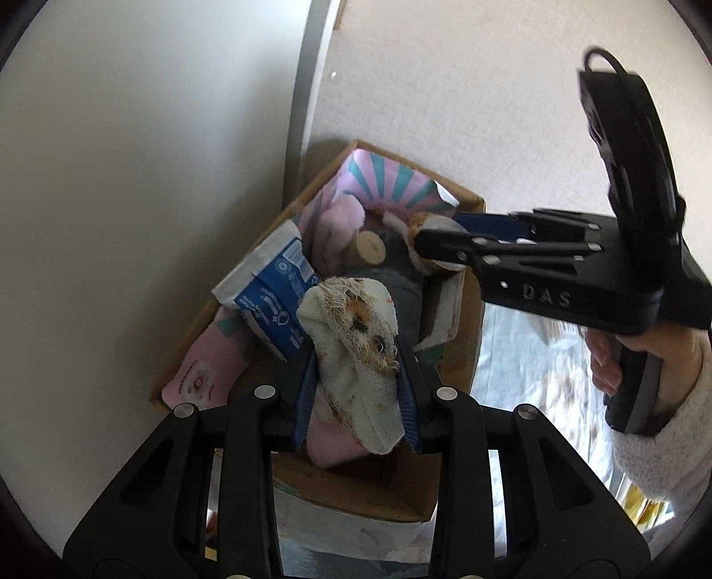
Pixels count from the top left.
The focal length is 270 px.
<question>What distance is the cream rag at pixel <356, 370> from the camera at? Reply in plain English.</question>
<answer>About 10.5 cm.</answer>
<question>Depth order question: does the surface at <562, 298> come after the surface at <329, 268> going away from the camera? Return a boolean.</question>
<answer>false</answer>
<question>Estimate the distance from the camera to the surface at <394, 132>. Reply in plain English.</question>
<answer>Approximately 28.9 cm.</answer>
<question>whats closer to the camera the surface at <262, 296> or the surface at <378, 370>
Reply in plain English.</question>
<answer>I'd say the surface at <378, 370>.</answer>
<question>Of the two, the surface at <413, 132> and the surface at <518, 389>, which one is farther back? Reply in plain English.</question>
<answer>The surface at <518, 389> is further.</answer>
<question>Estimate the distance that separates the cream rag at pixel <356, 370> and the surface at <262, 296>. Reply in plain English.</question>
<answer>~11.1 cm</answer>
